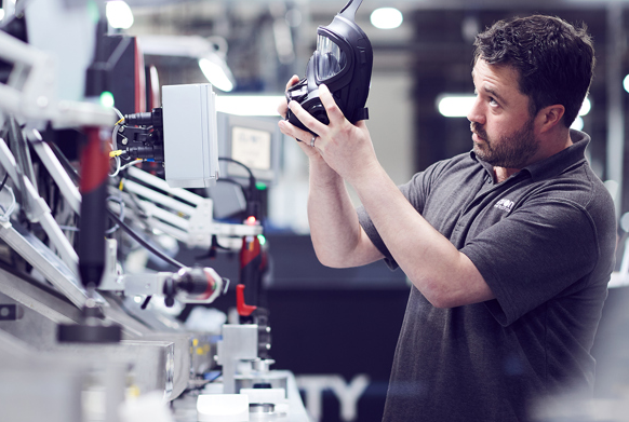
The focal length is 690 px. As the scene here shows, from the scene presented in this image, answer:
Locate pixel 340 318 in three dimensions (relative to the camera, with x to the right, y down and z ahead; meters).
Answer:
(0.12, 0.48, 3.09)

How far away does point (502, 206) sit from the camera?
1388 millimetres

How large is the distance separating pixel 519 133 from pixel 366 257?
442mm

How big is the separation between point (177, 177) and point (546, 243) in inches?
27.5

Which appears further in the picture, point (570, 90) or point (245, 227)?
point (245, 227)

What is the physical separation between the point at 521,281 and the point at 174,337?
0.69 metres

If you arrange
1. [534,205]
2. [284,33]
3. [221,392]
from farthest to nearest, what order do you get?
1. [284,33]
2. [221,392]
3. [534,205]

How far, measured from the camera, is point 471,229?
4.67 feet

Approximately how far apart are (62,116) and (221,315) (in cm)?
163

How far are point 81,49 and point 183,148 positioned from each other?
10.2 inches

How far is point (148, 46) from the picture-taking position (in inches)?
84.3

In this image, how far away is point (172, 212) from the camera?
187cm

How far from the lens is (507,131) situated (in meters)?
1.41

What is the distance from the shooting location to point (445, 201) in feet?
5.14

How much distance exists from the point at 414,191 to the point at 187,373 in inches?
27.5

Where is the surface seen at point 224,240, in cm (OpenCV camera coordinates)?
(-23, 8, 180)

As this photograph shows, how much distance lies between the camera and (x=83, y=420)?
662 millimetres

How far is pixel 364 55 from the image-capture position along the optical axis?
3.81ft

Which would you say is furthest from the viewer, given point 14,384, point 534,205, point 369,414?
point 369,414

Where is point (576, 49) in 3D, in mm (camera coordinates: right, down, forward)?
(547, -339, 1430)

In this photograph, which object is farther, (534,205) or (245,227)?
(245,227)

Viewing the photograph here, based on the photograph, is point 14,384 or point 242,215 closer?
point 14,384

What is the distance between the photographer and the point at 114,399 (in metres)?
0.74
